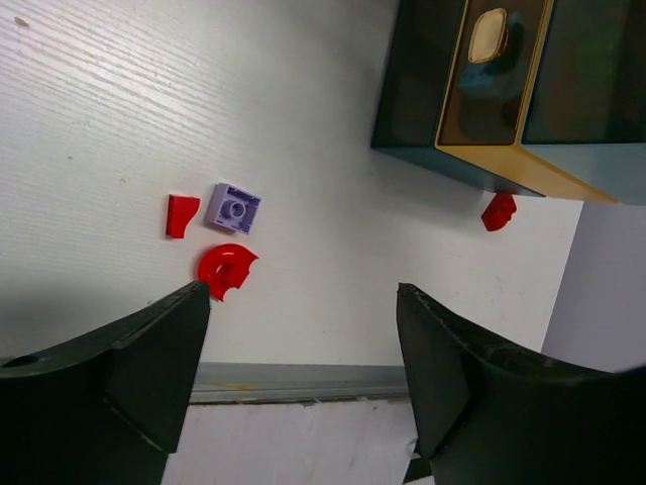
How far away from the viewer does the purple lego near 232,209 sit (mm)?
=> About 322 millimetres
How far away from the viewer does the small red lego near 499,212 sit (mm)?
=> About 541 millimetres
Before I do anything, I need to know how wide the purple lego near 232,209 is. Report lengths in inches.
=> About 1.5 inches
